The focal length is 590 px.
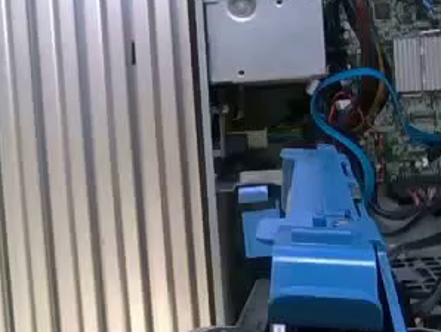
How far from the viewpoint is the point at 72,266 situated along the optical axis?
0.50m

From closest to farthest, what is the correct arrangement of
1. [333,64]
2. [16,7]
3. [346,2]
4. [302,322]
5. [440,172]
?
1. [302,322]
2. [346,2]
3. [333,64]
4. [440,172]
5. [16,7]

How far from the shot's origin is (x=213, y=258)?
0.32m

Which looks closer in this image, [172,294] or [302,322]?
[302,322]

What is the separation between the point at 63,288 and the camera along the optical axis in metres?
0.50

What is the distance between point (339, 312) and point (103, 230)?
0.41 metres

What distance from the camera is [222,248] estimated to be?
0.35 meters

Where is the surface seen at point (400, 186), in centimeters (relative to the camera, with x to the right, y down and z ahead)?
(14.1, 1.6, 45.3)

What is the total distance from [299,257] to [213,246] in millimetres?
208

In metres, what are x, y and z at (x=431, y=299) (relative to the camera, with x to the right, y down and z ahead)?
(0.135, 0.086, 0.371)

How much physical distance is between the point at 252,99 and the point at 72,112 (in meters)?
0.15

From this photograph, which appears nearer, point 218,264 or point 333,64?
point 218,264

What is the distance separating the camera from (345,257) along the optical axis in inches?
4.38

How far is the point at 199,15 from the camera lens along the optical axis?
306 millimetres

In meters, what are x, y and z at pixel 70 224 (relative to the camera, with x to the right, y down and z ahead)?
(-0.122, 0.047, 0.496)

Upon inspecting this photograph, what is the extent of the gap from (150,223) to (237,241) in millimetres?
158

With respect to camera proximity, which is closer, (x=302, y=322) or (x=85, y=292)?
(x=302, y=322)

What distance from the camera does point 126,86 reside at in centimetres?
48.2

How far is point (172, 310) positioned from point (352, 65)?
0.807 ft

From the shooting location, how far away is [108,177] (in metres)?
0.49

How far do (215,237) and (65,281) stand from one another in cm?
22.8

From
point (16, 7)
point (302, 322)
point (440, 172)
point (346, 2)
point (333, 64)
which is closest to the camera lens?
point (302, 322)

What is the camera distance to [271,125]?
1.484 ft
